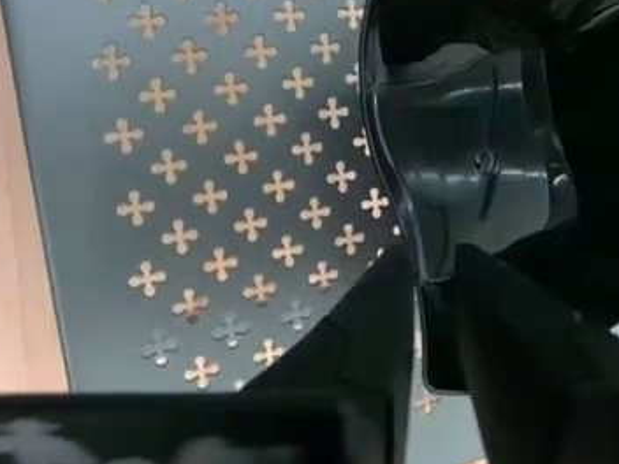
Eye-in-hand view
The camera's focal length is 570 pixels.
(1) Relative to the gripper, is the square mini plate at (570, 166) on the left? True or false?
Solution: false
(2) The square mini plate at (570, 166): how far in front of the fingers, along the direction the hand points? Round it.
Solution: 4 centimeters
